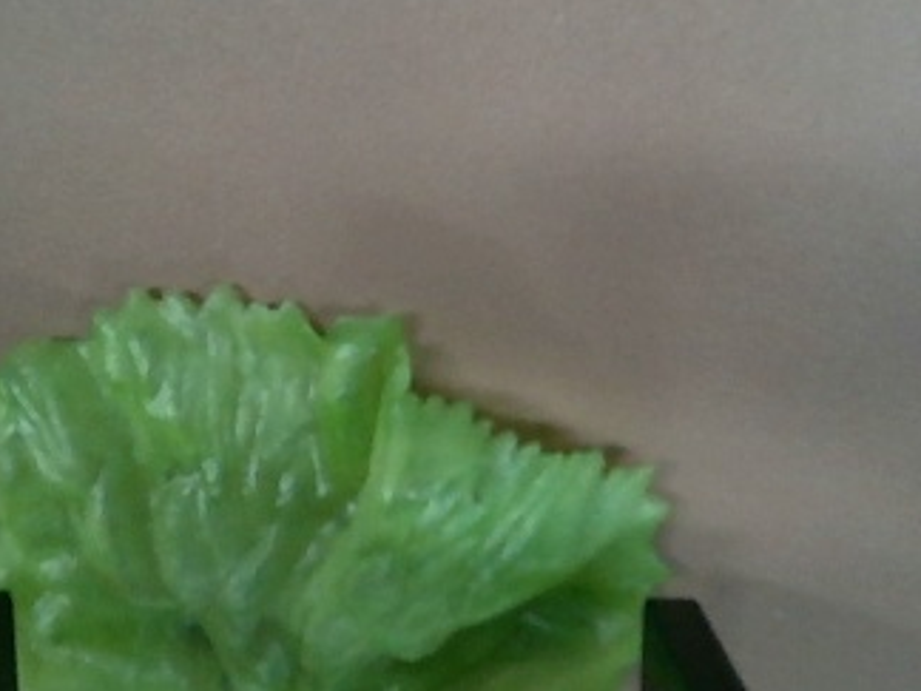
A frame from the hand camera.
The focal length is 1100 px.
Prompt: Fingertips to the lettuce at (331,615), what's the distance?
Response: ~0.8 cm.

